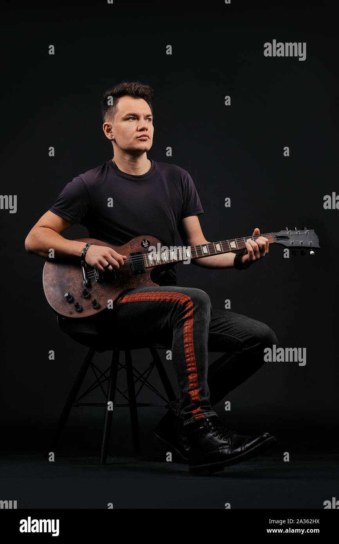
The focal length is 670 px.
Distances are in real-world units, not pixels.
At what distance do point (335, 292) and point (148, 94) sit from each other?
200 centimetres

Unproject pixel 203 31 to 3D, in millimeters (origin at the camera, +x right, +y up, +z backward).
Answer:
(237, 1666, -4648)

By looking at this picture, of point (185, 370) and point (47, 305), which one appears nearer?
point (185, 370)

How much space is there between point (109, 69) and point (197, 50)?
630 mm

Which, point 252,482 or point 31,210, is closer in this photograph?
point 252,482

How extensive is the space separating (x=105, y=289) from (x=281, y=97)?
2.36 m

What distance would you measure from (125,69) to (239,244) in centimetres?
215

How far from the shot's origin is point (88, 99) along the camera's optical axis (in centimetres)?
462

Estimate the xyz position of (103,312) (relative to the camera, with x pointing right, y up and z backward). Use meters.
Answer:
(-0.29, -0.17, -2.89)

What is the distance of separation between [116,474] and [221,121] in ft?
9.00

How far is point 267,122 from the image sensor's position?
459 centimetres

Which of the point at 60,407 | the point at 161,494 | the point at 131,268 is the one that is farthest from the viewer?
the point at 60,407

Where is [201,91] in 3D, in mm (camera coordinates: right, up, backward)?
(218, 1244, -4641)

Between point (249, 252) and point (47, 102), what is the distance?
2.29 metres

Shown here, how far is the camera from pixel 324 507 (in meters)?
2.16

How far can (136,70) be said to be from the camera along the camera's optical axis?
4629 millimetres

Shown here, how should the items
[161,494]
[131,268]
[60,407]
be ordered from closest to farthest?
[161,494]
[131,268]
[60,407]

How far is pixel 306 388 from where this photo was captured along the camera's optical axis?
4.41 metres

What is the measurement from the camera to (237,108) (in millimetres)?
4609

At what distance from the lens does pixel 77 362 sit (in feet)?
14.3

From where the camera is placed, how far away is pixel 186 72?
15.3 ft

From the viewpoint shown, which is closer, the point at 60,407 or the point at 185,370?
the point at 185,370

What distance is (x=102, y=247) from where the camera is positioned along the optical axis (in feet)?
9.55
